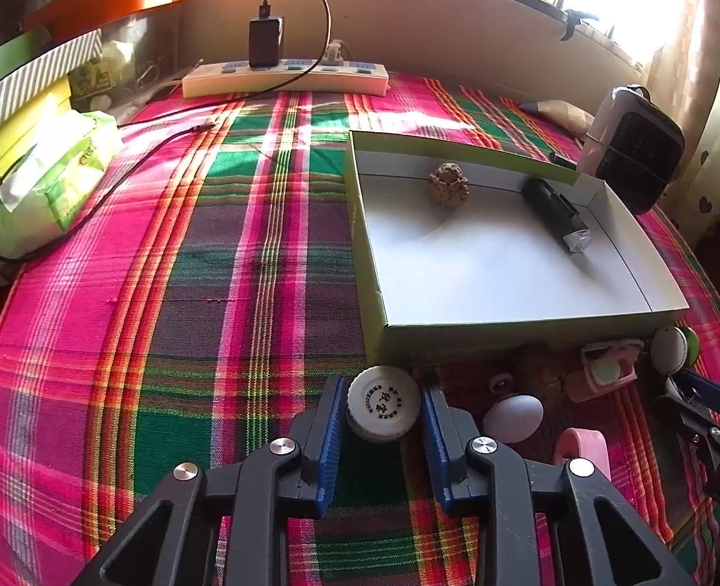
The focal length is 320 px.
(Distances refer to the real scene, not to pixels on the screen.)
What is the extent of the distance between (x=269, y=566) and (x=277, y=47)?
43.3 centimetres

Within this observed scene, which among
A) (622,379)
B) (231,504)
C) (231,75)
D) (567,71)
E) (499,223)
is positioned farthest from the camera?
(567,71)

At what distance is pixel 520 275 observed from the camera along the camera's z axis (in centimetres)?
18.1

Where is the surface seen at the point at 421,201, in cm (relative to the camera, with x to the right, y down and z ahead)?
(4.0, -6.1, 20.8)

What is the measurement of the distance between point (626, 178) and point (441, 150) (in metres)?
0.229

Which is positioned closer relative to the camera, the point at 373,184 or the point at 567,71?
the point at 373,184

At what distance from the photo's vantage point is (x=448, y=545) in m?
0.094

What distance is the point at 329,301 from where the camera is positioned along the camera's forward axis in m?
0.155

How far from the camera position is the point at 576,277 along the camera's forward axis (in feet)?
0.621

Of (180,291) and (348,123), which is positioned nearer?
(180,291)

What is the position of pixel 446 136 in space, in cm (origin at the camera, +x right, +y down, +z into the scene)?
(8.2, -15.3, 28.2)

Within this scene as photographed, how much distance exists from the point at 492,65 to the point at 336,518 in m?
0.664

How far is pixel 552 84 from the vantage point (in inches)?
18.15

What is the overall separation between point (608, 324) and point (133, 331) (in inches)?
9.46

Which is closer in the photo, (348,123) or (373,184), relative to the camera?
(373,184)

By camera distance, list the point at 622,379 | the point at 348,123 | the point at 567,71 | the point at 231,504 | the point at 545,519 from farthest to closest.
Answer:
the point at 567,71, the point at 348,123, the point at 622,379, the point at 545,519, the point at 231,504

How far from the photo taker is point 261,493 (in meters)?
0.059

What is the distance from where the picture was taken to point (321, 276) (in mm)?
163

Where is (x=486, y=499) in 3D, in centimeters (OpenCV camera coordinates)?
(2.9, 4.8, 6.0)

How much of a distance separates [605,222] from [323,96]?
321mm

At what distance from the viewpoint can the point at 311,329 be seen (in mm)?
145

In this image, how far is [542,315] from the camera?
165 millimetres

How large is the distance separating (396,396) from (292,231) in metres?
0.113
